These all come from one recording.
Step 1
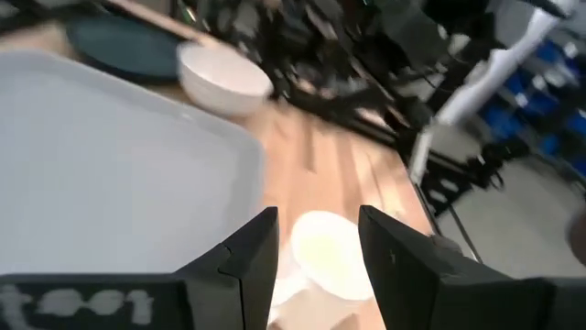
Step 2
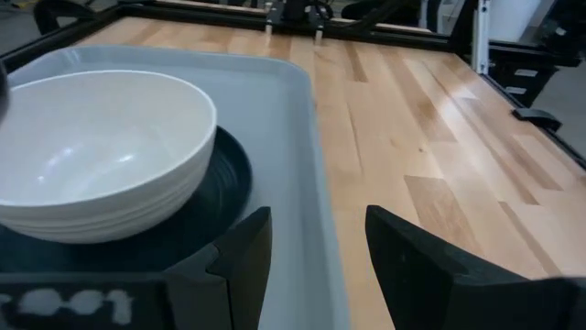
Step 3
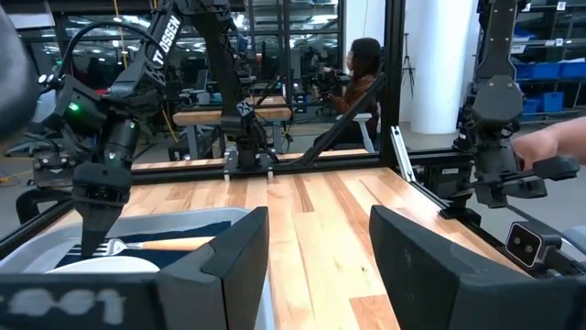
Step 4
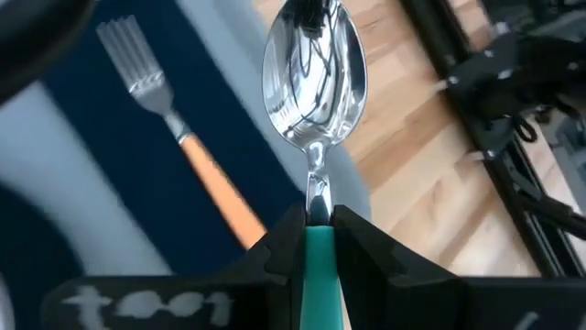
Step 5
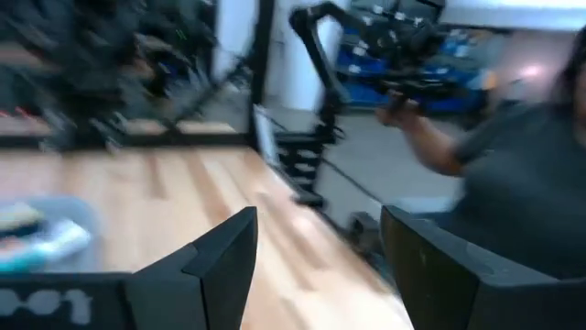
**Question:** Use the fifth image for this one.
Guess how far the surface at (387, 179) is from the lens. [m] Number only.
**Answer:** 3.07

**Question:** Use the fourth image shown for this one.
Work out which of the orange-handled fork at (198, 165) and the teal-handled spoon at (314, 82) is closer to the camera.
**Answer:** teal-handled spoon

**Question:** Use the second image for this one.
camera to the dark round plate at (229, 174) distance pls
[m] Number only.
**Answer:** 0.26

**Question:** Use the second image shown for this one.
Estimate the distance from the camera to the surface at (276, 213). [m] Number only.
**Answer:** 0.25

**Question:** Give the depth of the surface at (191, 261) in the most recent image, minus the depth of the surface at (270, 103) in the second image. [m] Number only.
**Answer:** -0.33

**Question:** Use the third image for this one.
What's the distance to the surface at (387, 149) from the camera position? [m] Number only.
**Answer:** 0.77

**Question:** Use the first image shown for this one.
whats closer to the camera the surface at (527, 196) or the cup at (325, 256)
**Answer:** cup at (325, 256)

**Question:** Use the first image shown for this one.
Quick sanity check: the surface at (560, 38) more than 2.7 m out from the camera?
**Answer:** Yes.

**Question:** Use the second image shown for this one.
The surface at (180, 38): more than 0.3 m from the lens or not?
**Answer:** Yes.

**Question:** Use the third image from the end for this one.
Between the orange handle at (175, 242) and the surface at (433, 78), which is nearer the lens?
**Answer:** orange handle at (175, 242)

